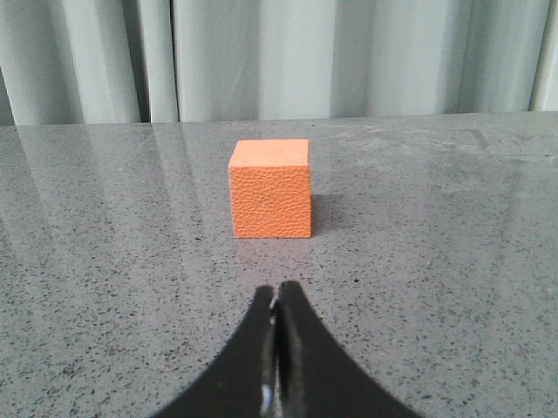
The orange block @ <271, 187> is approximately 5.9 centimeters in width.
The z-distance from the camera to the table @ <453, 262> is 29.5 centimeters.
